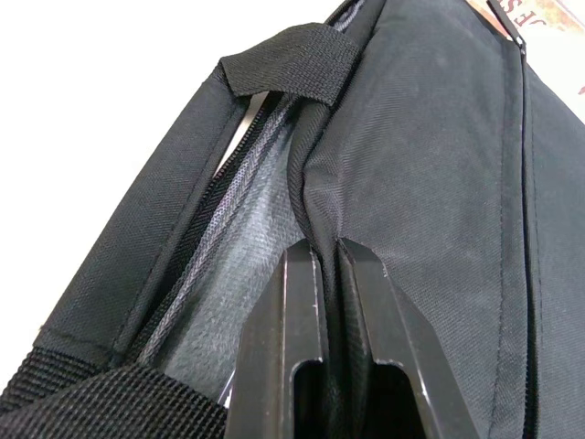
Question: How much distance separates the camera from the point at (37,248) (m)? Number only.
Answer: 0.094

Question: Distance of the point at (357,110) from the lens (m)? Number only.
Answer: 0.120

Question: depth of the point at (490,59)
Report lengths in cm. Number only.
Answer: 18.6

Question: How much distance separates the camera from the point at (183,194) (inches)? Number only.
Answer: 3.8

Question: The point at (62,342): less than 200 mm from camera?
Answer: Yep.

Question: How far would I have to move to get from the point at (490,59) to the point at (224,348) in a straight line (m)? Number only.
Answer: 0.194

